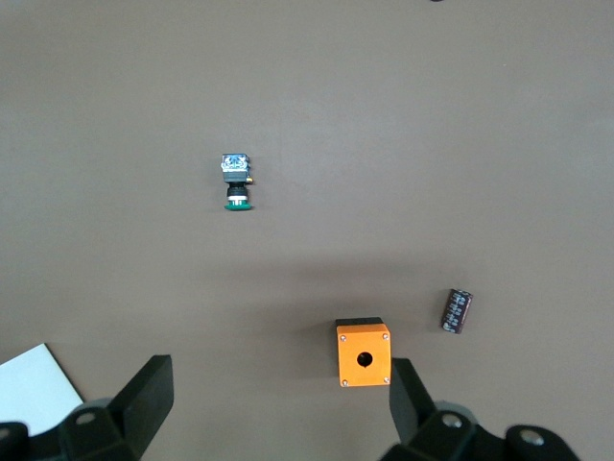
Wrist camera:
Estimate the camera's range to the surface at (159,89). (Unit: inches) 21.2
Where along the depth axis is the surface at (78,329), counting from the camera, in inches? 22.7
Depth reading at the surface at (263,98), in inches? 21.2
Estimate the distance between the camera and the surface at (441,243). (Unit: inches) 22.0
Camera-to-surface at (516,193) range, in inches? 21.7
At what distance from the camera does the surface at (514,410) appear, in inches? 23.1
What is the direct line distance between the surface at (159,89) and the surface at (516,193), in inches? 21.6
